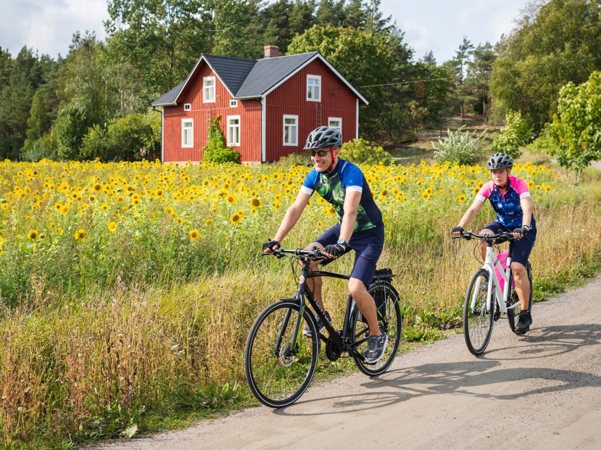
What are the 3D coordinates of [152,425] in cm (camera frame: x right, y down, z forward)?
(-105, 142, 506)

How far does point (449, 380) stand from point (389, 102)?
65.9 meters

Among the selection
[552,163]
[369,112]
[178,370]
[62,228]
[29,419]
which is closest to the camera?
[29,419]

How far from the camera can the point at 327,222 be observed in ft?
35.7

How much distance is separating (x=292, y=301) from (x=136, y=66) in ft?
225

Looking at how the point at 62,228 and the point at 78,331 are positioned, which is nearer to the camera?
the point at 78,331

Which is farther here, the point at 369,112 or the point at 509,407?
the point at 369,112

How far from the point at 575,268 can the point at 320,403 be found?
6907 mm

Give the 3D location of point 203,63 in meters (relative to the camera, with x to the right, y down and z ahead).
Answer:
(-6.29, -10.52, 46.99)

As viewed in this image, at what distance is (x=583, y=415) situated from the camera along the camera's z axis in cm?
522

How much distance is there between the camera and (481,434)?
4877mm

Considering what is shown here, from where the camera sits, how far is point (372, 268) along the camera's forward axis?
5934mm

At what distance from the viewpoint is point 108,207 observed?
9.22 metres

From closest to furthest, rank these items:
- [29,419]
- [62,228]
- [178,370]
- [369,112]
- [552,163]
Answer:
[29,419], [178,370], [62,228], [552,163], [369,112]

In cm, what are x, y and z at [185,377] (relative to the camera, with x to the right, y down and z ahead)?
(-93, 124, 582)

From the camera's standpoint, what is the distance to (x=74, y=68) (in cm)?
7582

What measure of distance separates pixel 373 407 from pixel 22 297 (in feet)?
12.7

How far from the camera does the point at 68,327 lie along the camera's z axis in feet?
19.0

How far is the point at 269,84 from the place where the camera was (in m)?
43.5

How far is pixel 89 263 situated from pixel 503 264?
4454 millimetres

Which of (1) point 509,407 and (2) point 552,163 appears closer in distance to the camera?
(1) point 509,407

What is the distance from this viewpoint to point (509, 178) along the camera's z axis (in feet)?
25.1

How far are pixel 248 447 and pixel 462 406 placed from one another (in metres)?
1.76
